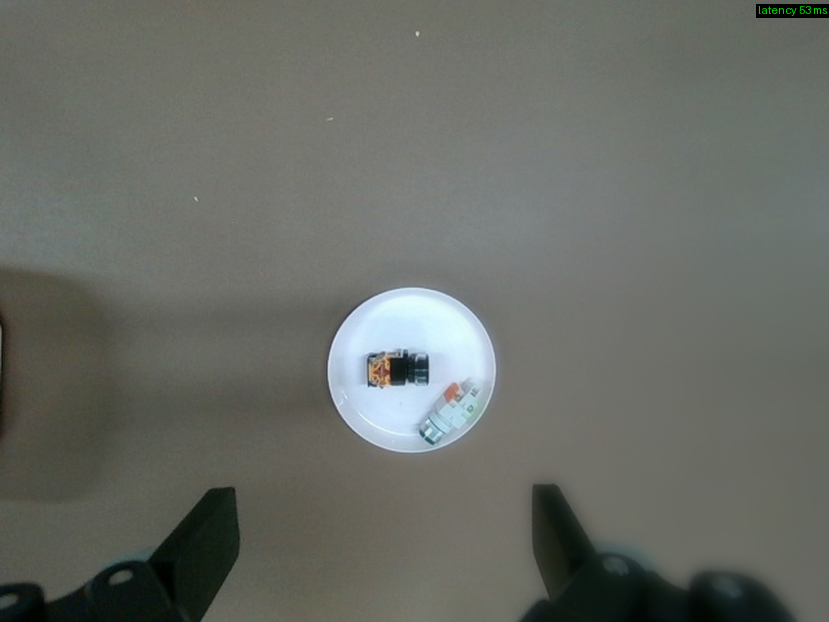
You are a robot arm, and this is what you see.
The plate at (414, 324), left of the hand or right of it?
Right
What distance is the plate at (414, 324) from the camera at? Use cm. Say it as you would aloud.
Fifty-six centimetres
